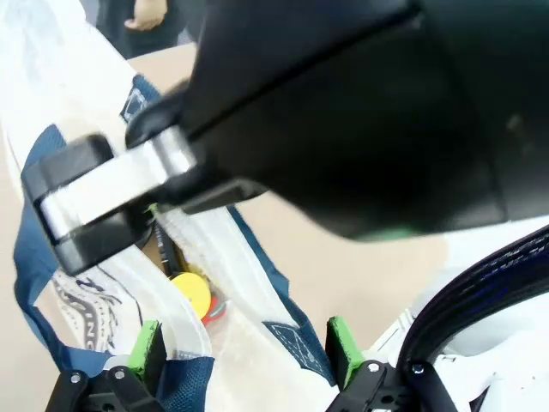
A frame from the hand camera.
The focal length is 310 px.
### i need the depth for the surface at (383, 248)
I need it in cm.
50.1 cm.

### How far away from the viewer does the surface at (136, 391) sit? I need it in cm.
8.3 cm.

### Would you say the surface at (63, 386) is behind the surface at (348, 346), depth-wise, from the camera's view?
No.

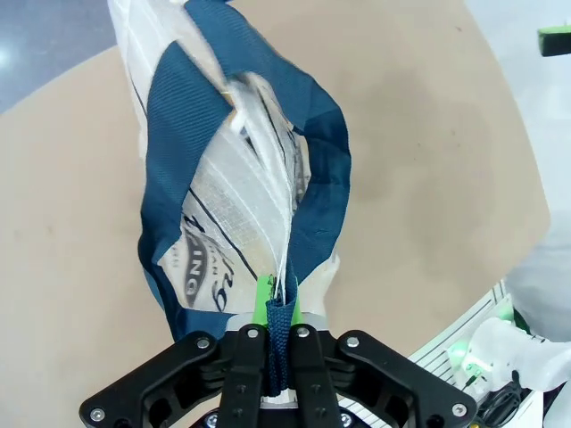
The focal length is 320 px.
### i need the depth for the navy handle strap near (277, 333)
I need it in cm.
11.3 cm.

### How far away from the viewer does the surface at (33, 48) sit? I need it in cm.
105.1 cm.

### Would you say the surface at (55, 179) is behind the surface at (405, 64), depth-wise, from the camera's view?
No.

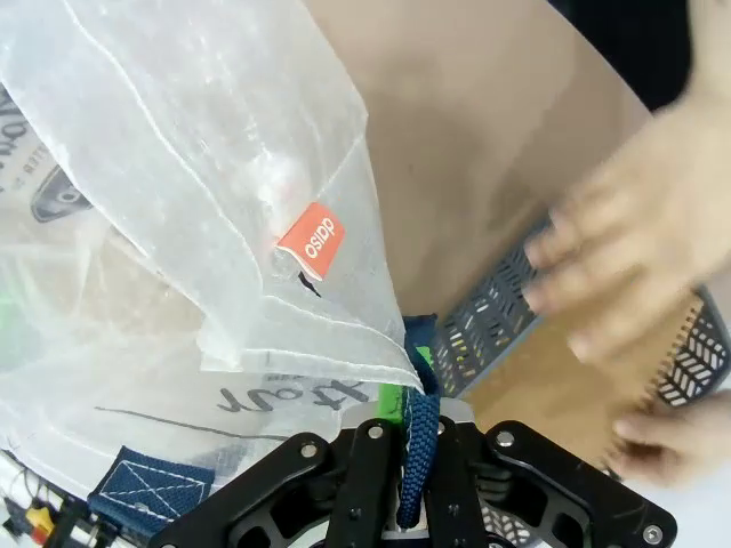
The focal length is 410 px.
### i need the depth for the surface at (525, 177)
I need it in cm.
35.0 cm.

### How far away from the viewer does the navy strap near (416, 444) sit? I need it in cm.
9.6 cm.

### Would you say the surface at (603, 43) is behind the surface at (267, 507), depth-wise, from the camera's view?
Yes.

